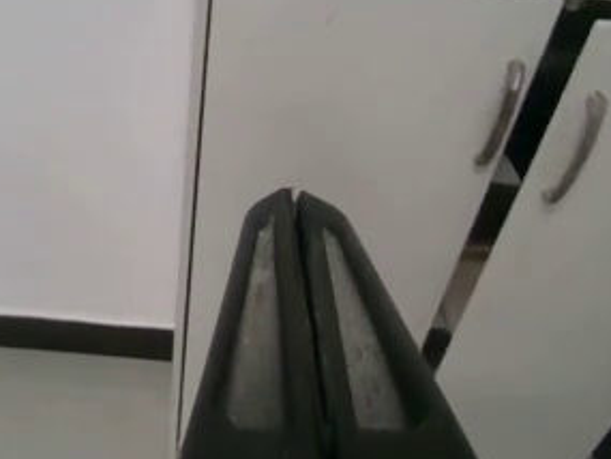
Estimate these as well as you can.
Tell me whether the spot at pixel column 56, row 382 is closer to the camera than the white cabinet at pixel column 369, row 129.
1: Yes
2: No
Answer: 2: No
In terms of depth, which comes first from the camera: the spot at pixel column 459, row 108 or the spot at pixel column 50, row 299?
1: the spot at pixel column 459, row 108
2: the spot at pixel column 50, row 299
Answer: 1: the spot at pixel column 459, row 108
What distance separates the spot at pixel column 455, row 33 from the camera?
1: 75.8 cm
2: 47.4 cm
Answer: 2: 47.4 cm
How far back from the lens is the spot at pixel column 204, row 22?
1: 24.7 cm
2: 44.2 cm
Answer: 2: 44.2 cm
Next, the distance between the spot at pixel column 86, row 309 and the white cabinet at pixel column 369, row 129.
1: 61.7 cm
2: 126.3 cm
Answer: 1: 61.7 cm
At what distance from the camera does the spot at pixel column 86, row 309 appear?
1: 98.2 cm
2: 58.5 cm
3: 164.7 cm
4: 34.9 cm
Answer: 1: 98.2 cm
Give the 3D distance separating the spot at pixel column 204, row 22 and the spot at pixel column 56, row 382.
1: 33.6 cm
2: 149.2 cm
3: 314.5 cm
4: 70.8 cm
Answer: 4: 70.8 cm
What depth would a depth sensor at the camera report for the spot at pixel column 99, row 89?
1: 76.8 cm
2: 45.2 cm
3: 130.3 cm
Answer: 1: 76.8 cm
